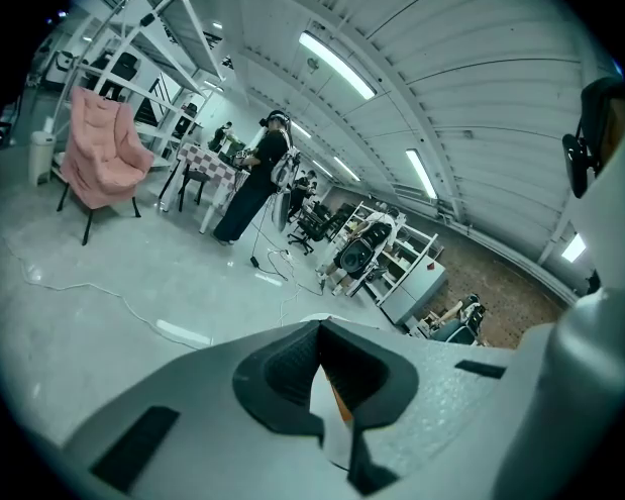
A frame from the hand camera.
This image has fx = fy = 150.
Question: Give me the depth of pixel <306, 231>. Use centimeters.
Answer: 312.9 centimeters

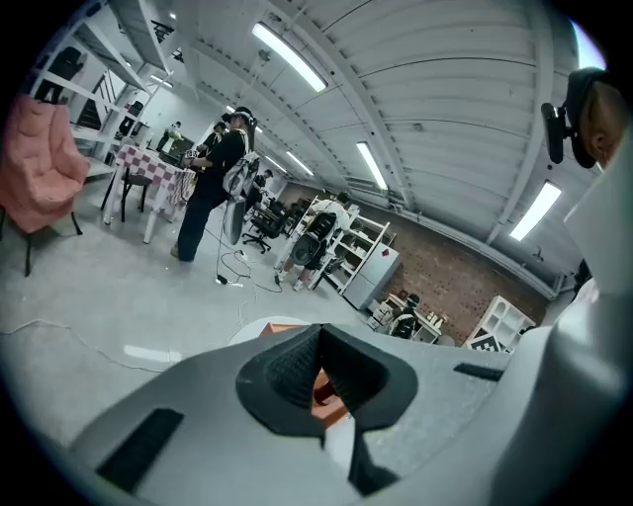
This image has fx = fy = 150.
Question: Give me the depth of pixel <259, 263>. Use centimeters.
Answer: 241.2 centimeters

